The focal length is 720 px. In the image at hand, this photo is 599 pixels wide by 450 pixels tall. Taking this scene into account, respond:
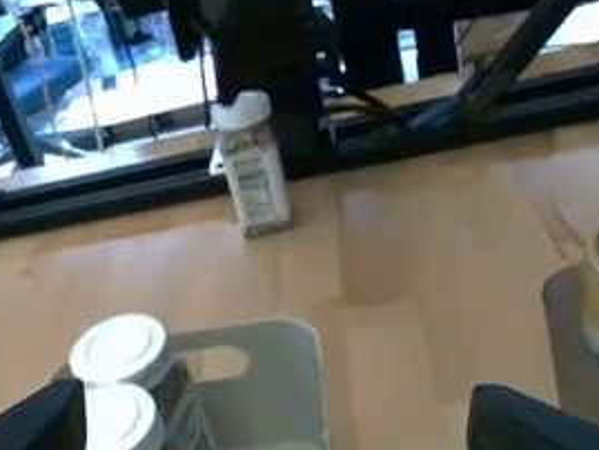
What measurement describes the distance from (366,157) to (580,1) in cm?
19.8

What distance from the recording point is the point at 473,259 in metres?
0.51

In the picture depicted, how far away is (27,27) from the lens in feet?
7.74

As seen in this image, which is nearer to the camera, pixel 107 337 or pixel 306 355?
pixel 107 337

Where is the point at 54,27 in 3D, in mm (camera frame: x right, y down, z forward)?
(-978, -784, 2829)

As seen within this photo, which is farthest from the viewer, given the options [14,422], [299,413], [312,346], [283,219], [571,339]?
[283,219]

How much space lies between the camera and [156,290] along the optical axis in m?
0.55

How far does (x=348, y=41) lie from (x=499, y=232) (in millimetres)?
484

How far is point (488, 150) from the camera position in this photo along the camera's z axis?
0.64 m

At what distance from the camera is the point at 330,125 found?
26.29 inches

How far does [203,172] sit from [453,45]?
16.06 inches

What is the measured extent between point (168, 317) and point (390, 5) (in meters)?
0.57

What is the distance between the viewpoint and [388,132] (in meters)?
0.66

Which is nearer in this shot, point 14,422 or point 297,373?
point 14,422

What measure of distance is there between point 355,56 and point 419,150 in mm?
333

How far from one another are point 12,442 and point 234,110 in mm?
478

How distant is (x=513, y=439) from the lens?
0.10m

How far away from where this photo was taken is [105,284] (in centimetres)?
57.6

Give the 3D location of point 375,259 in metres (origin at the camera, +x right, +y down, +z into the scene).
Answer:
(0.052, 0.026, 0.531)

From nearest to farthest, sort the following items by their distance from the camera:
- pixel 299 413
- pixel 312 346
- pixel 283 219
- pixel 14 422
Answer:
pixel 14 422
pixel 312 346
pixel 299 413
pixel 283 219

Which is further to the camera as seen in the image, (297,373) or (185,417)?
(297,373)

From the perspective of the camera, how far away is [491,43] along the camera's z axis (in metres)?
0.91

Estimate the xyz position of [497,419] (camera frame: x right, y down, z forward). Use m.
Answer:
(0.026, 0.026, 0.099)
